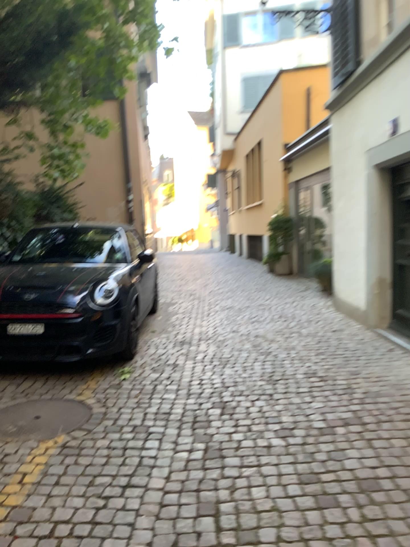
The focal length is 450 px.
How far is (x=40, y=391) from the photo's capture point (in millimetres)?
3635

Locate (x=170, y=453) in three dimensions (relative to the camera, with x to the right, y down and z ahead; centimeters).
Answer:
(-19, 108, 264)

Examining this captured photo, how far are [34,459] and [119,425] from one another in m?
0.60

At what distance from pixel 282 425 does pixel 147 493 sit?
1024mm

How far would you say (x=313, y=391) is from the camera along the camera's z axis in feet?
11.3

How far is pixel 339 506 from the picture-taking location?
207 cm

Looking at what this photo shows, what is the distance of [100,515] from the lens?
211 centimetres

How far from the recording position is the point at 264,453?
2586 mm

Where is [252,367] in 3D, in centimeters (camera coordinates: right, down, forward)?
(43, 91, 411)

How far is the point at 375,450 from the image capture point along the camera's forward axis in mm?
2516

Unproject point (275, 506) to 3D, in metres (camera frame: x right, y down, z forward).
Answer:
(0.33, 1.11, 2.11)

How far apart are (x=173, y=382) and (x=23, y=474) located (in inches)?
62.2

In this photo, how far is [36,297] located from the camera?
13.8ft

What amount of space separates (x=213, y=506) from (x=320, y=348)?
267 cm

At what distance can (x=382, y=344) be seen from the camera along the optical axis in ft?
15.0

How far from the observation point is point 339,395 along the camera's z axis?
10.9 ft
